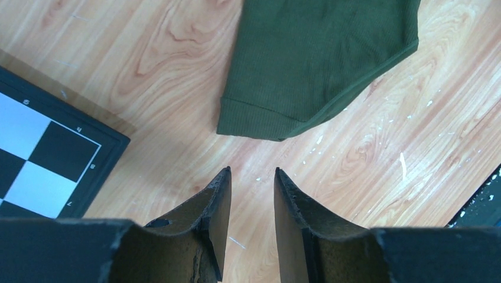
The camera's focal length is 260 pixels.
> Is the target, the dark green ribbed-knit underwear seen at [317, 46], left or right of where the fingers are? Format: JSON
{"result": "right"}
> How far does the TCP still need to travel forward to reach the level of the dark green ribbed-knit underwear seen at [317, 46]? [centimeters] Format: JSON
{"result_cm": 12.2}
